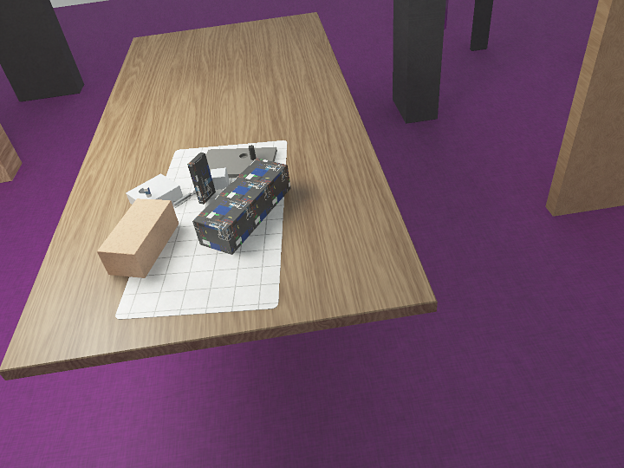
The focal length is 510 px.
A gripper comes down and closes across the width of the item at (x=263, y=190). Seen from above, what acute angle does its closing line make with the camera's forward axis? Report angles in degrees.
approximately 62 degrees
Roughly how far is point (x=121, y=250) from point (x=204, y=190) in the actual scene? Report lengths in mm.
approximately 242 mm
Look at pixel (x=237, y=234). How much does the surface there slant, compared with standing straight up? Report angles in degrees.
approximately 0 degrees
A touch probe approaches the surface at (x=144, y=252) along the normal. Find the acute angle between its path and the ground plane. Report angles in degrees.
approximately 0 degrees
